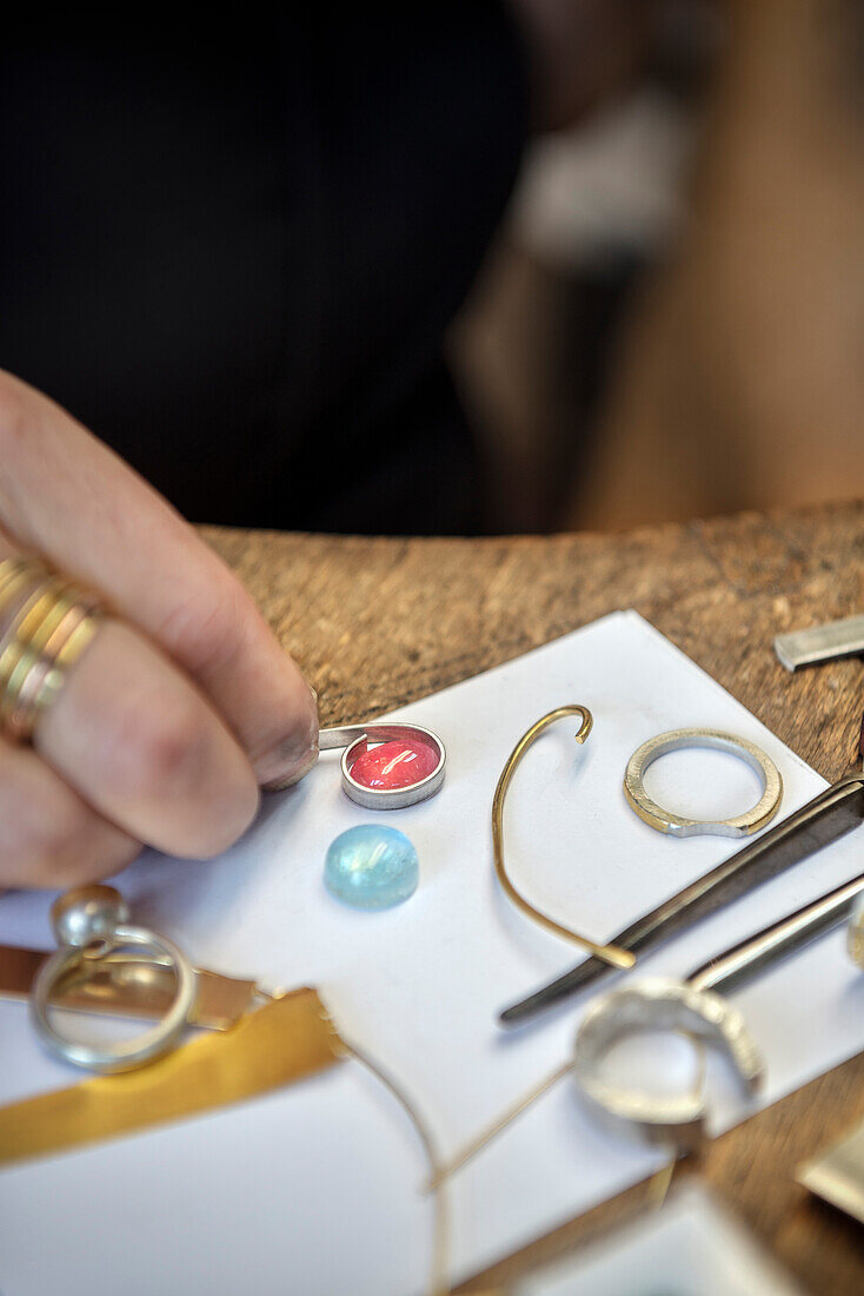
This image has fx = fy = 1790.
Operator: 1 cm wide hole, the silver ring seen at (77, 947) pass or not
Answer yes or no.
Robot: No
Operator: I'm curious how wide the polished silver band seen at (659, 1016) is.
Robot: 2.1 cm
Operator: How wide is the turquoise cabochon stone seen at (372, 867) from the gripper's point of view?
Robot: 1.3 cm
